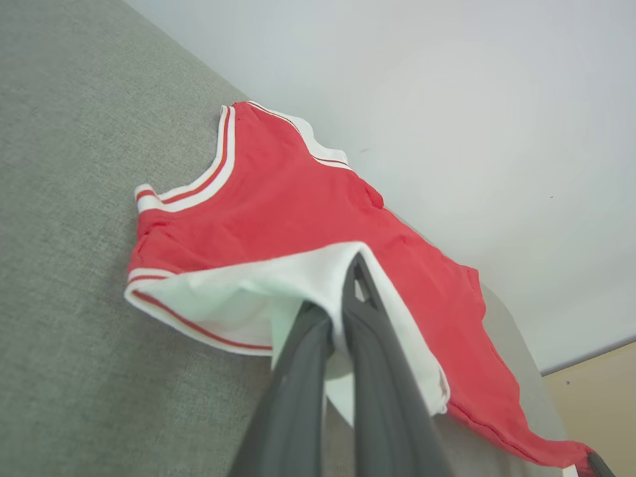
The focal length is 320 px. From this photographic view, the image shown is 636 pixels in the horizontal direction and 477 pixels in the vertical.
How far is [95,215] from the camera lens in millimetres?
168

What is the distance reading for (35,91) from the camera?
0.597 ft

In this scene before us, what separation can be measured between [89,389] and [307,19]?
533 mm

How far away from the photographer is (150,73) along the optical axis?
0.875ft

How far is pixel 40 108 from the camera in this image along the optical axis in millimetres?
178

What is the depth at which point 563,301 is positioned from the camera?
0.95 metres

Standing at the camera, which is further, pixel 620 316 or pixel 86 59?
pixel 620 316

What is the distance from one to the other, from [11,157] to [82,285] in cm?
7.2

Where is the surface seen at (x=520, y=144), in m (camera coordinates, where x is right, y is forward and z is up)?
(0.399, 0.615, 0.185)

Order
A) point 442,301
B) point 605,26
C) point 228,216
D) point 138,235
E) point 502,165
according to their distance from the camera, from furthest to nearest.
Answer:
1. point 502,165
2. point 605,26
3. point 442,301
4. point 228,216
5. point 138,235

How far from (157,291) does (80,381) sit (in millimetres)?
46

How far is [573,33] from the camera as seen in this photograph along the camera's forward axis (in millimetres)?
489

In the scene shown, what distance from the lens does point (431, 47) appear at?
0.51 metres

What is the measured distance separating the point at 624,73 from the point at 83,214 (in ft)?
2.62

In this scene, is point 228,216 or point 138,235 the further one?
point 228,216

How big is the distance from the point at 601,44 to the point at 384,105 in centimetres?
36.8

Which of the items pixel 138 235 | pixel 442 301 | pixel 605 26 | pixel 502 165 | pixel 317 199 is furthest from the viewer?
pixel 502 165

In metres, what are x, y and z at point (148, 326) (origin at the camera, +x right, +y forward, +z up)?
(-0.082, 0.157, -0.043)

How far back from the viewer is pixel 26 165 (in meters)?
0.16

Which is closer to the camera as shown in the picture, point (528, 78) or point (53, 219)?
point (53, 219)

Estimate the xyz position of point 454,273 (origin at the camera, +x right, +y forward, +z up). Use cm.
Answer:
(21.0, 48.0, -5.3)

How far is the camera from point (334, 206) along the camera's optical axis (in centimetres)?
34.9

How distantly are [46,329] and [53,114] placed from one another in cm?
12.3
